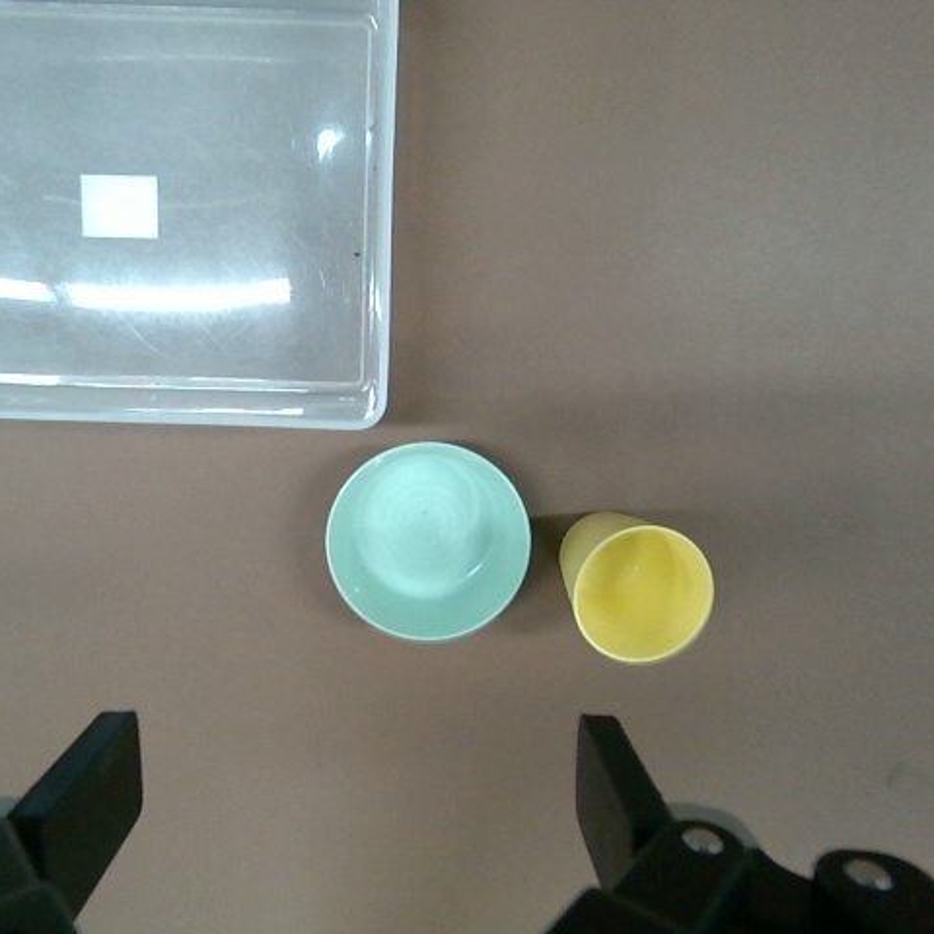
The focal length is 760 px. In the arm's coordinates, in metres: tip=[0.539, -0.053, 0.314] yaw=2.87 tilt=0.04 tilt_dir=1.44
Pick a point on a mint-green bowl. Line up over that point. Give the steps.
Mint-green bowl: at (427, 539)
Spot straight below the gripper: (385, 508)
Gap right in the picture ≈ 0.026 m
Gap up in the picture ≈ -0.022 m
Picture right, in the arm's axes = (cos(yaw), sin(yaw)) = (cos(2.87), sin(2.87)) = (-0.963, 0.268)
Picture up, in the arm's axes = (-sin(yaw), cos(yaw)) = (-0.268, -0.963)
Move = gap right · picture right + gap up · picture up = 0.026 · (-0.963, 0.268) + (-0.022) · (-0.268, -0.963) = (-0.019, 0.028) m
Target = tip + move = (0.539, -0.053) + (-0.019, 0.028) = (0.520, -0.025) m
Length of the move = √((-0.019)² + 0.028²) = 0.034 m
Lined up before the move (within 0.02 m)? 0.034 ≥ 0.02, so no
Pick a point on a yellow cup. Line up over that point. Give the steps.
Yellow cup: at (641, 588)
Spot straight below the gripper: (385, 508)
Gap right in the picture ≈ 0.156 m
Gap up in the picture ≈ -0.051 m
Picture right, in the arm's axes = (cos(yaw), sin(yaw)) = (cos(2.87), sin(2.87)) = (-0.963, 0.268)
Picture up, in the arm's axes = (-sin(yaw), cos(yaw)) = (-0.268, -0.963)
Move = gap right · picture right + gap up · picture up = 0.156 · (-0.963, 0.268) + (-0.051) · (-0.268, -0.963) = (-0.137, 0.091) m
Target = tip + move = (0.539, -0.053) + (-0.137, 0.091) = (0.402, 0.038) m
Length of the move = √((-0.137)² + 0.091²) = 0.164 m
Lined up before the move (within 0.02 m)? 0.164 ≥ 0.02, so no
